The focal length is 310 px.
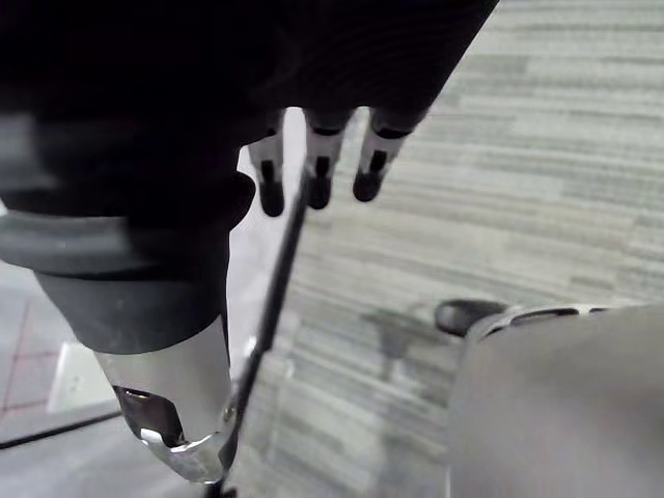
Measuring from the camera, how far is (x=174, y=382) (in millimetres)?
70

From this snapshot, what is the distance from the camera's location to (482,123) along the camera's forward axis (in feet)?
1.668

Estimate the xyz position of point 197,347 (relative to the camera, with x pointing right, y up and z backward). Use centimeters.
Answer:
(-2.8, -1.9, -7.0)

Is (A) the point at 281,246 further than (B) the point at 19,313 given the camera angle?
Yes

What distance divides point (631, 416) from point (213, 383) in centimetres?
11.4

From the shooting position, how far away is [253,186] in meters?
0.070

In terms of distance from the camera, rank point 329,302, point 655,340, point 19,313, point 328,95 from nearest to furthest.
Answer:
point 328,95 → point 655,340 → point 19,313 → point 329,302

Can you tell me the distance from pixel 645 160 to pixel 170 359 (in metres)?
0.609

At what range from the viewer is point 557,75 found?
0.476 metres

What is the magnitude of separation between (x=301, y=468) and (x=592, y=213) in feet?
1.992

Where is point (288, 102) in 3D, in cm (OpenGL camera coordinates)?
(-0.7, 3.1, -6.0)

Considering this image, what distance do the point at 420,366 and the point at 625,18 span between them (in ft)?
2.006

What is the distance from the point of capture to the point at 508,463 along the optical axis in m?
0.103

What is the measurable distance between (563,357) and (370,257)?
17.07 inches

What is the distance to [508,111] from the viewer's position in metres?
0.496

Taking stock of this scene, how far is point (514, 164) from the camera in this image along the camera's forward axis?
48.1cm

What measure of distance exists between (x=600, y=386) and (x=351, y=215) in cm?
49.4

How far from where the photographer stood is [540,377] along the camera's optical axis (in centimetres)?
11.5

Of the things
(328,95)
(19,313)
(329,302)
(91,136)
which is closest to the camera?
(91,136)

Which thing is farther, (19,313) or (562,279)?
(562,279)

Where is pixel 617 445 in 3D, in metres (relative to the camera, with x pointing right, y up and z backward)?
(0.112, -0.070, -0.116)

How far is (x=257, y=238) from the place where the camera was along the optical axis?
1.842 ft

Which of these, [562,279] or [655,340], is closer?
[655,340]
